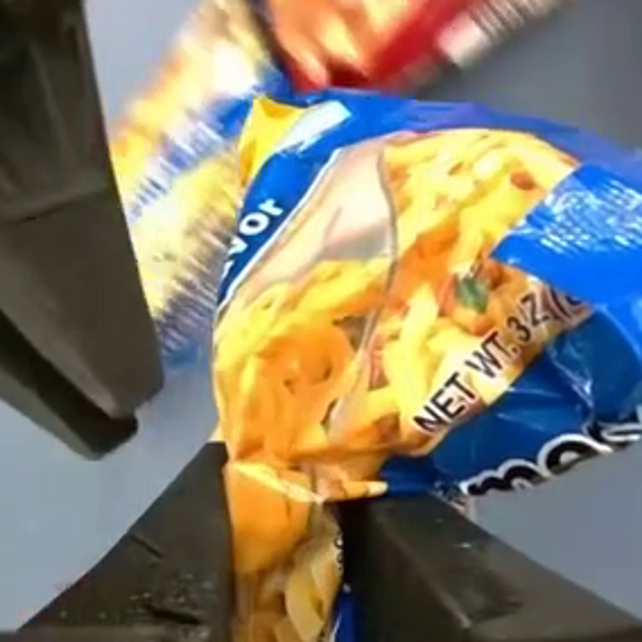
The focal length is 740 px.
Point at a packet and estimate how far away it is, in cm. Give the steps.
Pixel: (448, 335)
Edges: (219, 423), (603, 452)
Size in the image = sqrt((603 - 219)^2 + (452 - 423)^2) = 385 px
True size ≈ 4.7 cm
Distance = focal length * true size / size in the image = 740 * 4.7 / 385 = 9.0 cm
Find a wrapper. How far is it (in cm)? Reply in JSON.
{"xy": [383, 19], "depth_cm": 18.4}
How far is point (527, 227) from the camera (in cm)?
8.7
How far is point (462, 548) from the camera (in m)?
0.072
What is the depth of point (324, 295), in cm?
9.2
